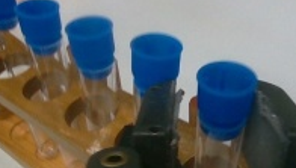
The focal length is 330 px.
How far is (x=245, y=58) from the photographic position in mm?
293

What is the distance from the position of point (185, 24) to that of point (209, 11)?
1.50 inches

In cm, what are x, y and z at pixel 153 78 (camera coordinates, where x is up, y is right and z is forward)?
(0.2, 0.2, 9.7)

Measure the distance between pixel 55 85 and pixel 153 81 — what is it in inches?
2.64

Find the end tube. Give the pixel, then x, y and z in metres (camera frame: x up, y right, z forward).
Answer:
(222,129), at (-0.011, 0.018, 0.078)

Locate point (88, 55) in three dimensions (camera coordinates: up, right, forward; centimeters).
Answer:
(1.0, -2.0, 11.5)

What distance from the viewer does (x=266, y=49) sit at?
0.300m

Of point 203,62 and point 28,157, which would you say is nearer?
point 28,157

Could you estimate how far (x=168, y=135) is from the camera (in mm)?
74

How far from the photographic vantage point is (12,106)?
0.155 metres

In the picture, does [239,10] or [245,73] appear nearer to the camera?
[245,73]

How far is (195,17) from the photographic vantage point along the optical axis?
0.356 metres

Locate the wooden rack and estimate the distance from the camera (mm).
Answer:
(10, 103), 154 mm

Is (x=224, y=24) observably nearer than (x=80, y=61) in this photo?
No

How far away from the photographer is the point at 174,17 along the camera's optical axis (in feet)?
1.185

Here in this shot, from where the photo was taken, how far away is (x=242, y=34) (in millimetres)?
322

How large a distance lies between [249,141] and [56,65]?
9.2 cm

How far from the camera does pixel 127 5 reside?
1.284 ft

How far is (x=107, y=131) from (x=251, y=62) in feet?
0.642
